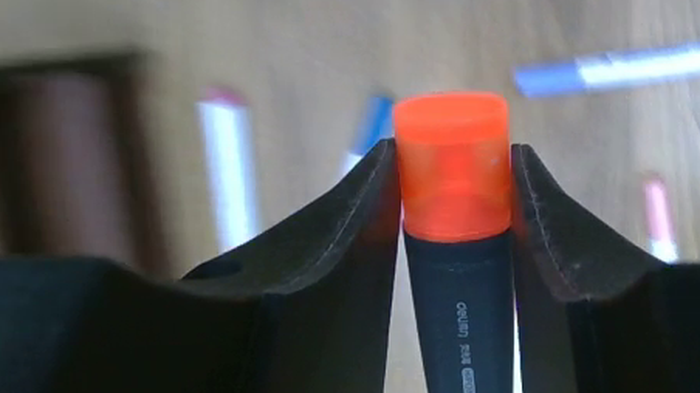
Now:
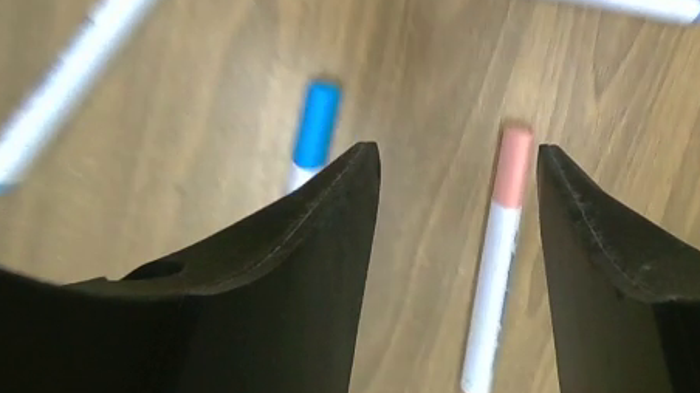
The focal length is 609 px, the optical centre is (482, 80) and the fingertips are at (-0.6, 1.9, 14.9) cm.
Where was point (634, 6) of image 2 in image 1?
out of view
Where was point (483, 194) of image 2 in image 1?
[640, 236]
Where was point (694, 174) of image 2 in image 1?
out of view
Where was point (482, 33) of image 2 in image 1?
[600, 119]
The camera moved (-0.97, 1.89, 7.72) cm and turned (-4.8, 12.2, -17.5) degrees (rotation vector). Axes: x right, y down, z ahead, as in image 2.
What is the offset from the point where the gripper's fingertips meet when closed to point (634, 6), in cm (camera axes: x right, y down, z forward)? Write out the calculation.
Same point in image 1: out of view, so can't triangulate
Depth by eye ≈ 22.7 cm
Right of the camera = (x - centre x) * depth / focal length = (634 - 482) * 22.7 / 609 = 5.7 cm
Down from the camera = (y - centre y) * depth / focal length = (6 - 80) * 22.7 / 609 = -2.8 cm
Offset = (right, down, depth) - fingertips = (5.7, -2.8, 22.7) - (-0.6, 1.9, 14.9) = (6.3, -4.7, 7.8) cm
Would closing now pinch that exact spot? no
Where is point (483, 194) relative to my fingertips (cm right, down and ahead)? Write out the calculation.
Same point in image 1: (640, 236)
Lens distortion: small, but the parallax is too slight for a reliable depth
Depth by eye ≈ 24.4 cm
Right of the camera = (x - centre x) * depth / focal length = (483 - 482) * 24.4 / 609 = 0.0 cm
Down from the camera = (y - centre y) * depth / focal length = (194 - 80) * 24.4 / 609 = 4.6 cm
Offset = (right, down, depth) - fingertips = (0.0, 4.6, 24.4) - (-0.6, 1.9, 14.9) = (0.6, 2.7, 9.5) cm
Would closing now pinch that exact spot? no
